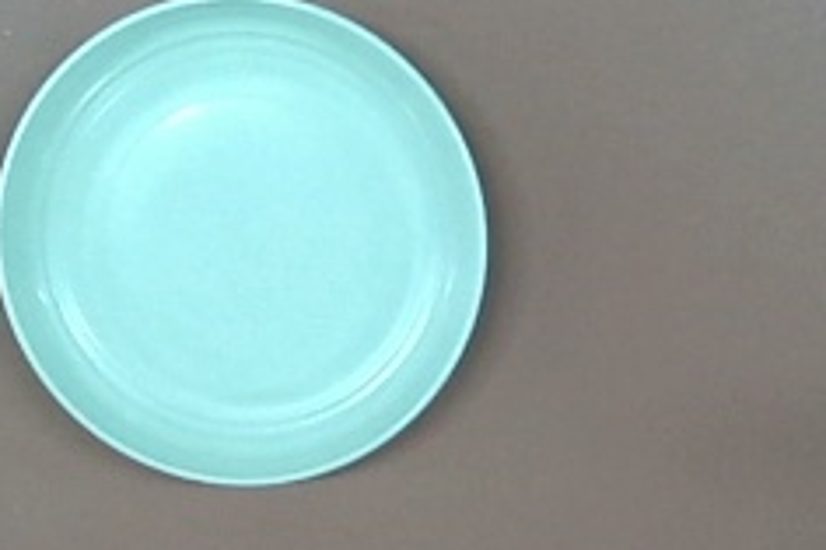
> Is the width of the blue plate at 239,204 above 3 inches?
Yes
